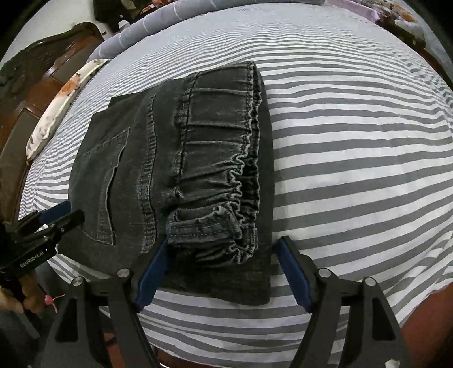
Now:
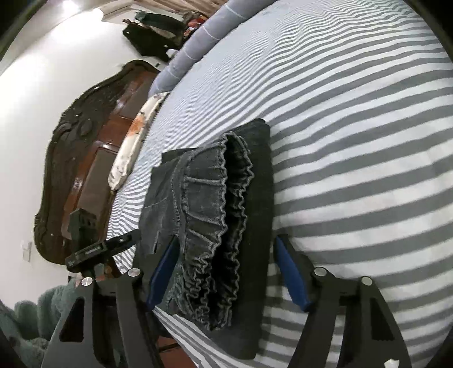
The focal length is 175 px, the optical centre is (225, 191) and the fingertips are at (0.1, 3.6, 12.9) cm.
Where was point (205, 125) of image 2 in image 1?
[171, 76]
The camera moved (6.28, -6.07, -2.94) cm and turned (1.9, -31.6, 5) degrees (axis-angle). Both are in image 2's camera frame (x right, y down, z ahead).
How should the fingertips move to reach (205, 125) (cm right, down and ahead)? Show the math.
In image 1: (171, 76)
Lens distortion: too large to triangulate
Depth by eye ≈ 27.4 cm
Right of the camera ≈ -3.2 cm
Down from the camera ≈ -11.0 cm
Offset = (right, down, depth) − fingertips = (-3.2, -11.0, 27.4) − (0.1, 3.6, 12.9) = (-3.3, -14.6, 14.5) cm
Would closing now pinch that exact spot? no
